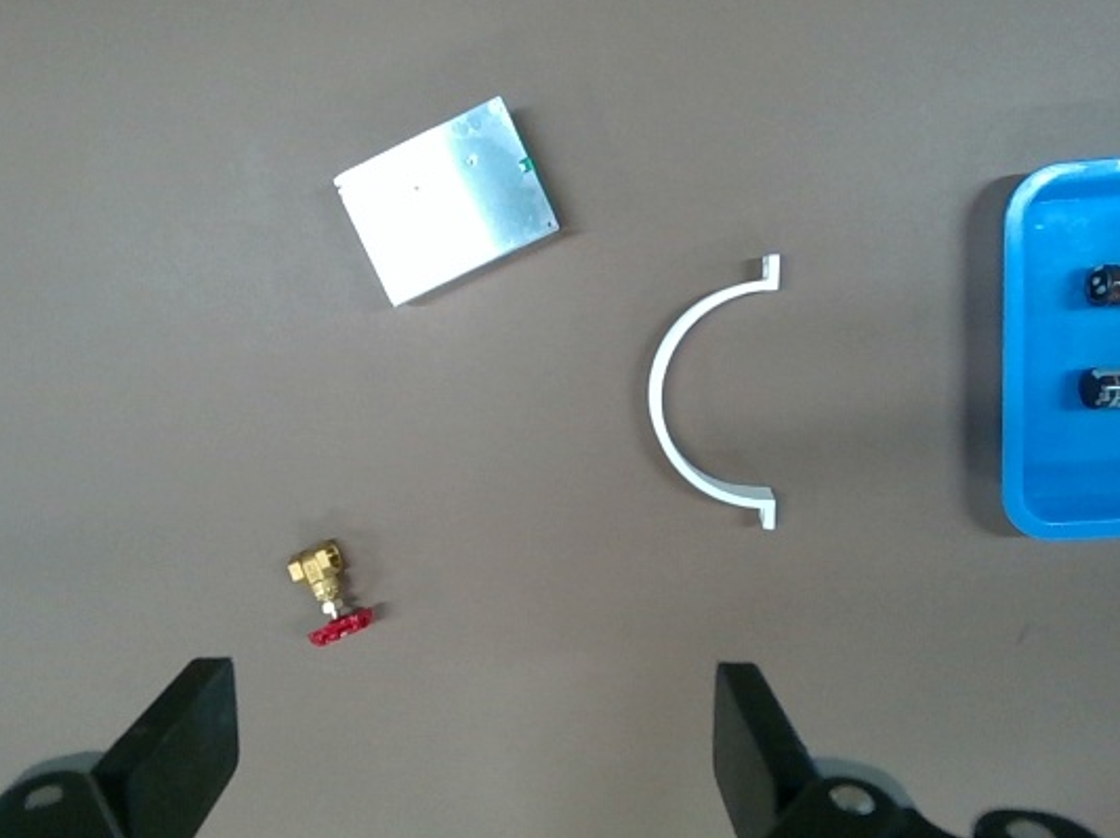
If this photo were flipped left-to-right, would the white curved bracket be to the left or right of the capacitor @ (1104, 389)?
Right

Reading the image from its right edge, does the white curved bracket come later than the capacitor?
Yes

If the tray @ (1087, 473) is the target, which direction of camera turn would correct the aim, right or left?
Right

